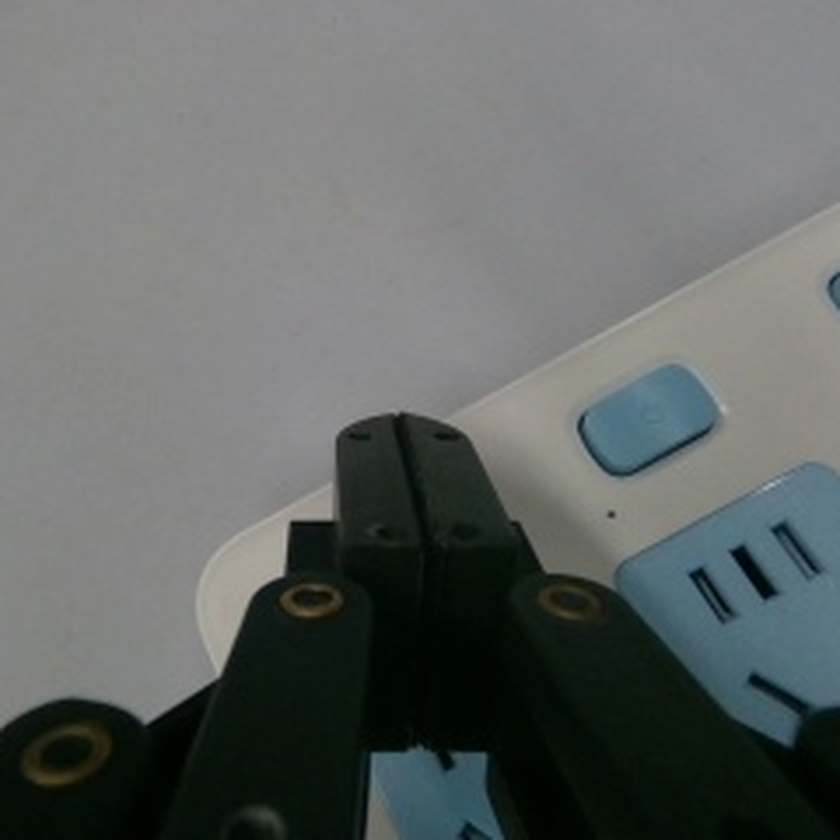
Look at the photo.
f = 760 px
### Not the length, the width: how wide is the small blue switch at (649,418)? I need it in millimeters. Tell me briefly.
The small blue switch at (649,418) is roughly 12 millimetres across.

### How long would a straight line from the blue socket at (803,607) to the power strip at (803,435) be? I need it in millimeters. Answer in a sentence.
The distance of the blue socket at (803,607) from the power strip at (803,435) is about 24 millimetres.

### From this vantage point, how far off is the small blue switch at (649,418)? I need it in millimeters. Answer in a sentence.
The range from the camera to the small blue switch at (649,418) is 110 millimetres.

